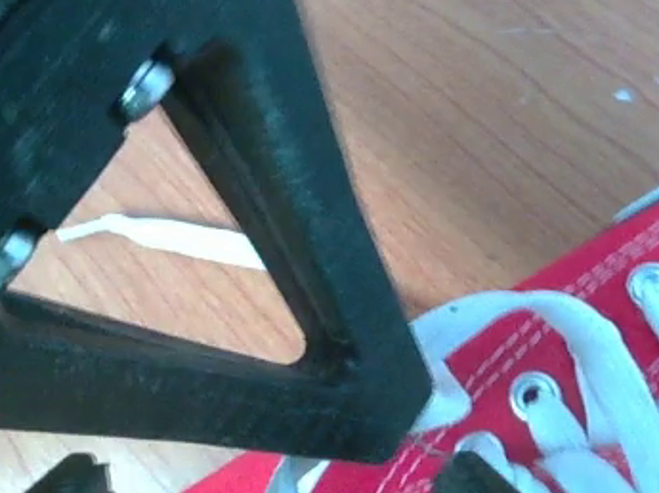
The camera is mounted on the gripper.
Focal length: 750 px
<question>Could you figure out which of point (35, 392) and point (432, 222) is farther away?</question>
<answer>Point (432, 222)</answer>
<question>How far off is point (302, 94) from whoever took this picture? Report lengths in inches.</question>
<answer>Around 3.3 in</answer>
<question>depth of point (316, 268)
Report lengths in inches.</question>
<answer>Around 3.7 in</answer>
<question>How far do you reckon point (302, 94) is from point (348, 130)? Report lengths in inches.</question>
<answer>Around 5.9 in</answer>
<question>quick q: point (354, 121) under 4 in from the cam?</question>
<answer>Nope</answer>
<question>Could you estimate how far point (348, 130) is from the camera? Report lengths in inches.</question>
<answer>Around 9.1 in</answer>
